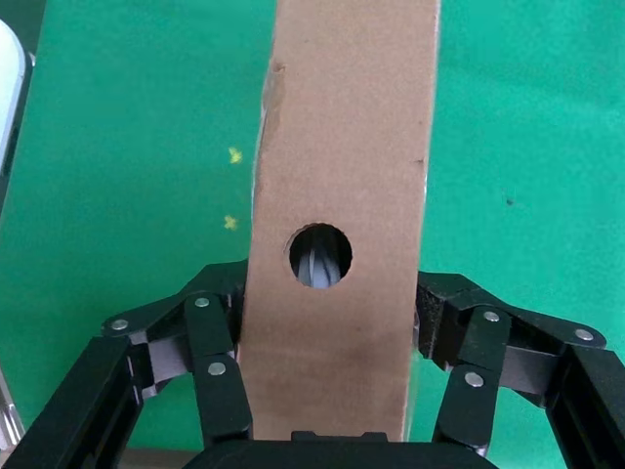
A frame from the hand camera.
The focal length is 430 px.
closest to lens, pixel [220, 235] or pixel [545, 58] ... pixel [220, 235]
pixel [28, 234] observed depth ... 36 centimetres
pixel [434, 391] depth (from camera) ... 39 centimetres
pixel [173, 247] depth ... 37 centimetres
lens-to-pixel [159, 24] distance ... 39 centimetres
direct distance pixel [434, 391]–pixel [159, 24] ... 42 centimetres
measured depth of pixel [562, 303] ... 42 centimetres
